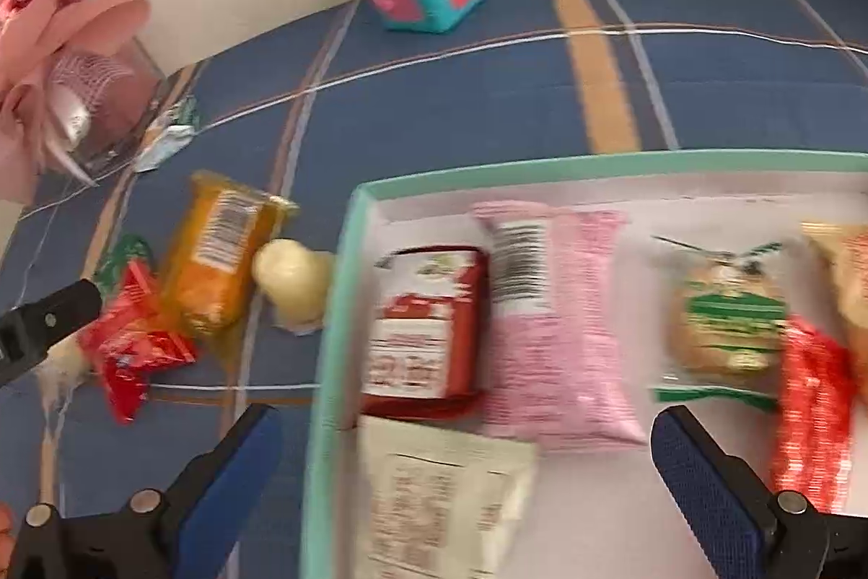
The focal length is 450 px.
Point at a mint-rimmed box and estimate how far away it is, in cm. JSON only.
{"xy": [340, 346], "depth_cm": 18.1}
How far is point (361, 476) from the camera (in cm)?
15.5
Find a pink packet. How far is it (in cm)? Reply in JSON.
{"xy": [557, 317], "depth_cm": 14.7}
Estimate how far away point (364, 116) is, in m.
0.280
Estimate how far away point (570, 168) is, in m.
0.194
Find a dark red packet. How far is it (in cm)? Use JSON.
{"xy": [427, 331], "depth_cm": 17.1}
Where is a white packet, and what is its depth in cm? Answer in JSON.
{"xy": [438, 526], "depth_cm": 13.9}
